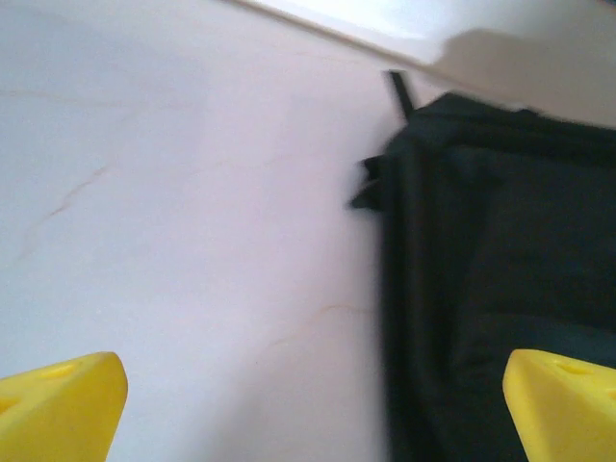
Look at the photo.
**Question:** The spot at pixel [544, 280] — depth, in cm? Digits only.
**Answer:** 27.0

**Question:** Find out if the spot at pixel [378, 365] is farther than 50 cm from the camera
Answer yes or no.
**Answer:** no

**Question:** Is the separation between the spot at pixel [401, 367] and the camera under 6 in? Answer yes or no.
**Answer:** no

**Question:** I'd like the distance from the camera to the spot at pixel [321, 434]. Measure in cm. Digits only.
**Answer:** 26.8

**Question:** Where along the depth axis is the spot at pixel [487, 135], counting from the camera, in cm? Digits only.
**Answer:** 30.6

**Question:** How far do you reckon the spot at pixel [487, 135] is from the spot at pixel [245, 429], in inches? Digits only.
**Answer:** 11.4

